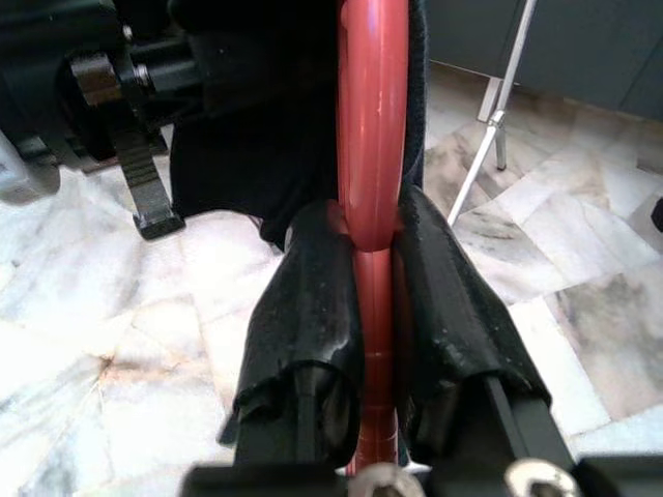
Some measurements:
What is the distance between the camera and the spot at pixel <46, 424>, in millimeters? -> It's roughly 843 mm from the lens.
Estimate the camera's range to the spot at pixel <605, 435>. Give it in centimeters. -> 82.8 cm, roughly.
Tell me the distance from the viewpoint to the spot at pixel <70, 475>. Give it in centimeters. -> Somewhere near 78.4 cm.
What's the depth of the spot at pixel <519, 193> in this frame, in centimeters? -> It's 127.8 cm away.
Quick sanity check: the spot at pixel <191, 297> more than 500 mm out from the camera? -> yes
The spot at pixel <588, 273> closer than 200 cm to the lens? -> yes
